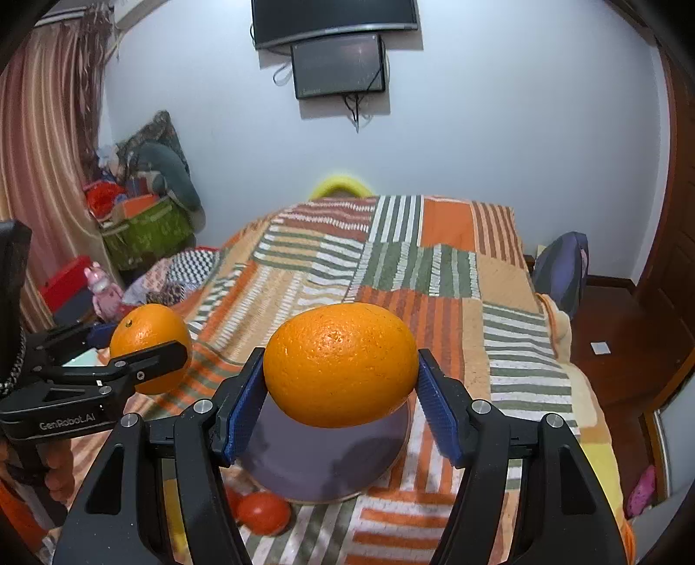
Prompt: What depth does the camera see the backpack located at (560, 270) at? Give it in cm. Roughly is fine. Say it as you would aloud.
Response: Ninety-six centimetres.

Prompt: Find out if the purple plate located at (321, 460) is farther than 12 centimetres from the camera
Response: Yes.

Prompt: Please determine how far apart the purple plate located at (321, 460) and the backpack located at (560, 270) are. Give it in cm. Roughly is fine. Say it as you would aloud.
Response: One hundred thirty-two centimetres.

